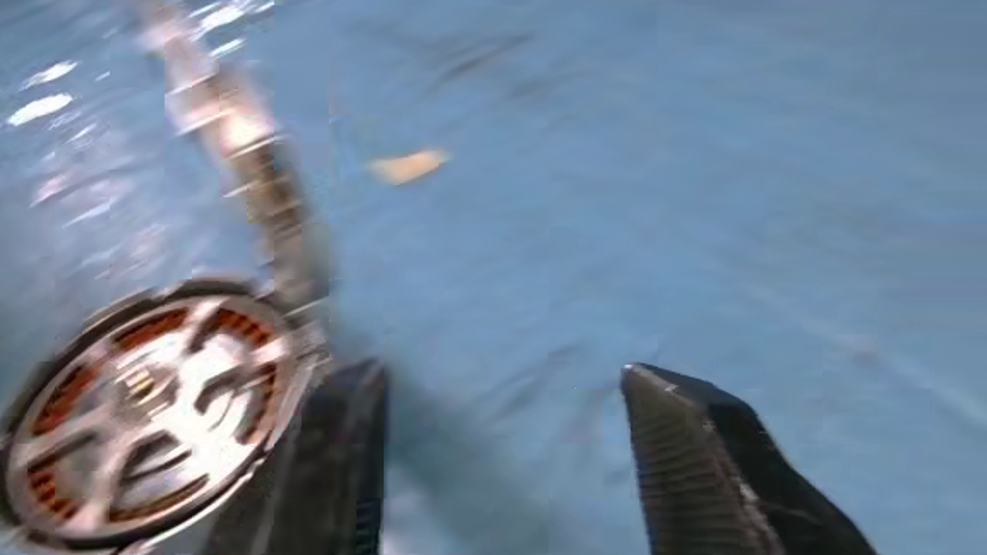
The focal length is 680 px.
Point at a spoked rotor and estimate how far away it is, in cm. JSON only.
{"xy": [149, 411], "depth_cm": 18.5}
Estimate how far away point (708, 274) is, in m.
0.217
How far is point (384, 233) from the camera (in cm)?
26.2
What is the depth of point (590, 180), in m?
0.261
